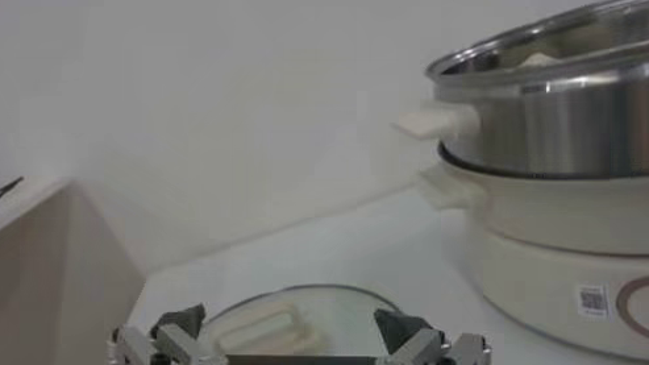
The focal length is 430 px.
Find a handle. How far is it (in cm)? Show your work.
Position in the image: (440, 120)
Opposite edges: (399, 120), (479, 120)
Span in pixels = 479 - 399 = 80 px
Physical span ≈ 6.1 cm
Distance from the camera = focal length * physical span / span in pixels = 430 * 6.1 / 80 = 32.8 cm
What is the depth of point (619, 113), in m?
0.234
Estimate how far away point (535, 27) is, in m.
0.431
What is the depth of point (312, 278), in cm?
54.9
